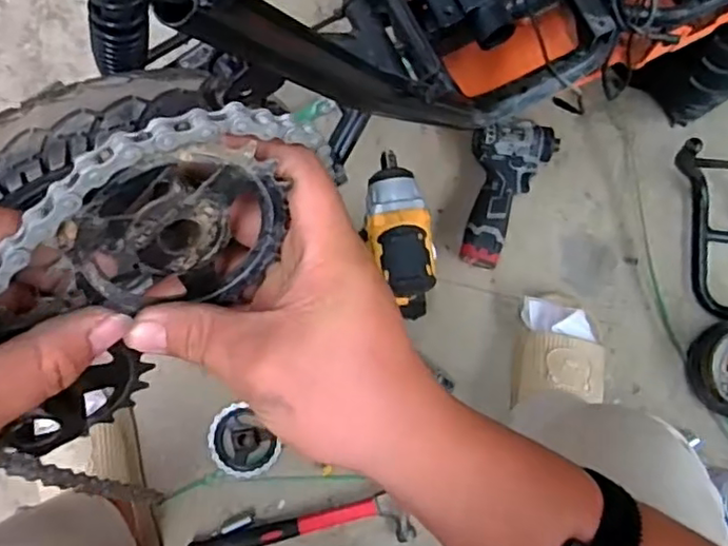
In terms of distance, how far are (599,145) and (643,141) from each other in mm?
57

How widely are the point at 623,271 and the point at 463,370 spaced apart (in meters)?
0.251

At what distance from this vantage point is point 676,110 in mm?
862

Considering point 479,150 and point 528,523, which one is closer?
point 528,523

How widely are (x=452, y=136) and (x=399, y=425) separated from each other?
713 millimetres

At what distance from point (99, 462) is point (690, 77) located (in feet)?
2.724

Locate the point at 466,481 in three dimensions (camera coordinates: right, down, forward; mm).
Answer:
(41, 83, 260)

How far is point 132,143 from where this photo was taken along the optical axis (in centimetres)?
20.7

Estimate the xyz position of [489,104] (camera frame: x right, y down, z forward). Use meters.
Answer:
(0.118, -0.156, 0.616)

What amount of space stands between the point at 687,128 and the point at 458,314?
401 millimetres

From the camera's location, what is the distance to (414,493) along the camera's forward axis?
255mm

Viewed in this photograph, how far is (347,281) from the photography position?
0.807 feet

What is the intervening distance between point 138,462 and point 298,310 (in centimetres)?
65.7

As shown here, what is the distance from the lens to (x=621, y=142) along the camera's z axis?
34.93 inches

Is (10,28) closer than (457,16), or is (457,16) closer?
(457,16)

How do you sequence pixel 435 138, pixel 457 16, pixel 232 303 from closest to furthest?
1. pixel 232 303
2. pixel 457 16
3. pixel 435 138

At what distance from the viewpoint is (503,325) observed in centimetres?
85.5

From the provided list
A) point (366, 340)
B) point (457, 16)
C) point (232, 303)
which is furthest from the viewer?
point (457, 16)

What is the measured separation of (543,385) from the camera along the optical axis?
2.594 feet

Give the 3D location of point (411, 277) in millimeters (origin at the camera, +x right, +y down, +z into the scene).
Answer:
(46, 5, 627)

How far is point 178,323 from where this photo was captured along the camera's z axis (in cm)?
25.2

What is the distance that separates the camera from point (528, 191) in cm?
86.5
